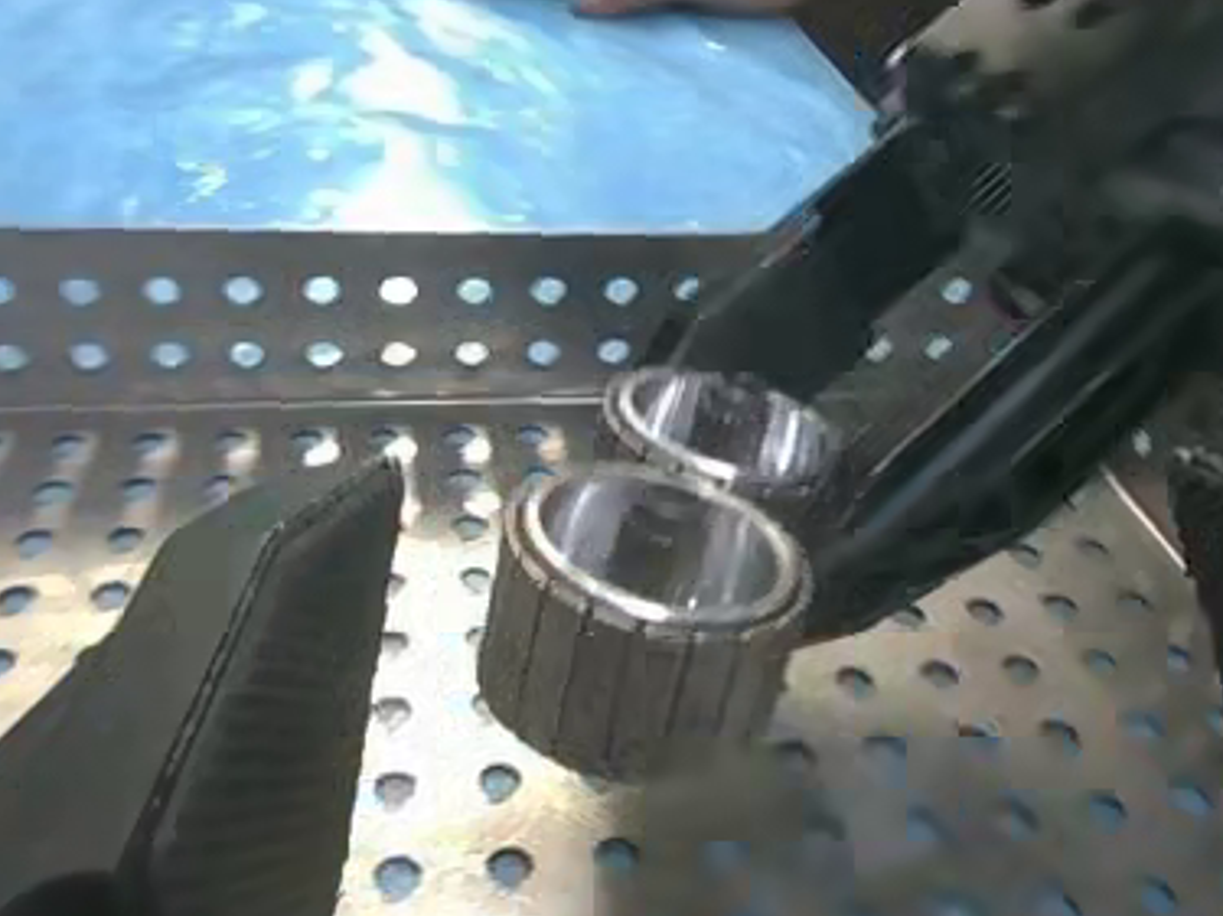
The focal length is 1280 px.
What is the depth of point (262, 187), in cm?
35.1
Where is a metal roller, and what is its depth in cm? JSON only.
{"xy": [598, 624], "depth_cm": 14.0}
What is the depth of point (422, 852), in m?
0.175
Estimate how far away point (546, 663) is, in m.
0.146
